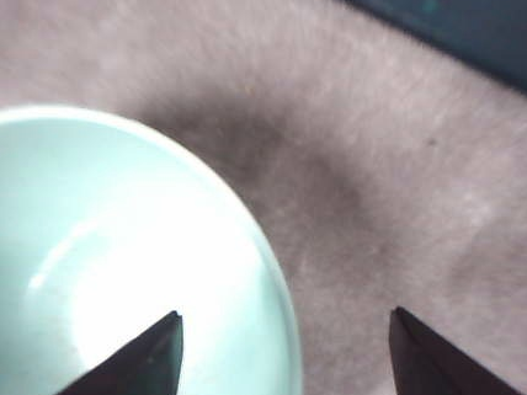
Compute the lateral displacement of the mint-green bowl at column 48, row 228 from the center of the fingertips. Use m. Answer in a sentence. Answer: The lateral move that lines the hand up with the mint-green bowl at column 48, row 228 is 0.072 m left.
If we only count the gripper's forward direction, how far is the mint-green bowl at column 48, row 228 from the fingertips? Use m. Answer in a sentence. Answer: In the pointing direction, the distance still to close between the jaws and the mint-green bowl at column 48, row 228 is 0.049 m.
